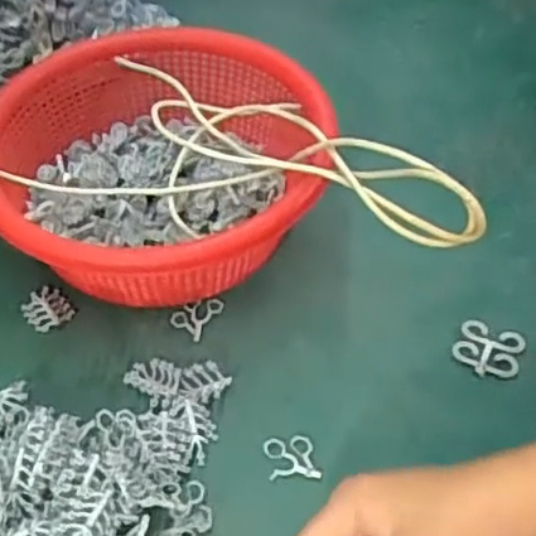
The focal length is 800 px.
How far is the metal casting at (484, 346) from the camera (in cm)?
47.9
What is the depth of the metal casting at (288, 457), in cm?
43.8
